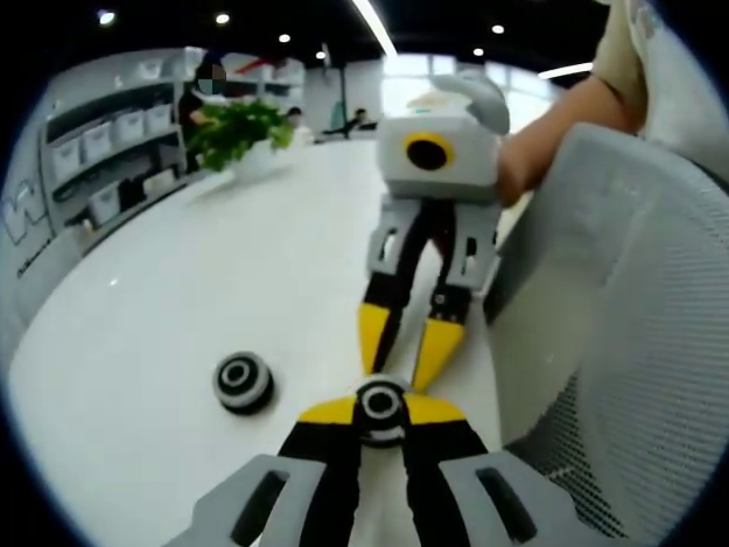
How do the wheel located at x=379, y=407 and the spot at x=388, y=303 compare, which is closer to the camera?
wheel located at x=379, y=407
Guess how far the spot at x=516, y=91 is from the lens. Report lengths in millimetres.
3286
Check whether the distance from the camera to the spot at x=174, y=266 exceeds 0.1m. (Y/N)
Y.
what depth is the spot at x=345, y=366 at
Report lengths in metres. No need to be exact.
0.16
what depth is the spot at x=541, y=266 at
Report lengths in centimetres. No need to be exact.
17
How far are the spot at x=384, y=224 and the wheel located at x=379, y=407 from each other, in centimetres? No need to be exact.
11
